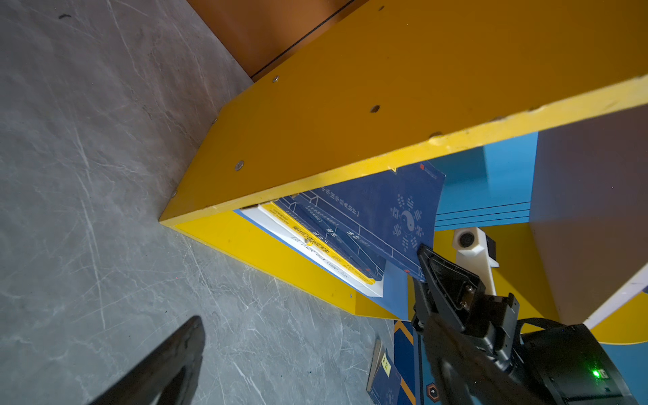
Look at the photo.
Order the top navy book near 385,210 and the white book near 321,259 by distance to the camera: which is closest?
the top navy book
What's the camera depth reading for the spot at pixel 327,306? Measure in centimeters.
51.3 cm or so.
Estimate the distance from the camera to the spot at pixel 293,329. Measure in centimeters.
The depth is 41.9 cm.
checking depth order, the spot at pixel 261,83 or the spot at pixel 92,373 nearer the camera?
The spot at pixel 92,373 is closer.
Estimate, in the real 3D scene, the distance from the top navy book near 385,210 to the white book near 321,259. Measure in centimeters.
About 9.2 cm, straight-line.
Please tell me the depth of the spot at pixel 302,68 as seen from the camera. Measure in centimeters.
Roughly 24.4 cm from the viewpoint.
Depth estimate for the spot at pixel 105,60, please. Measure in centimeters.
About 25.6 cm from the camera.
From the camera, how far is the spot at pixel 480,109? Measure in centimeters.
Looks like 9.5 cm.
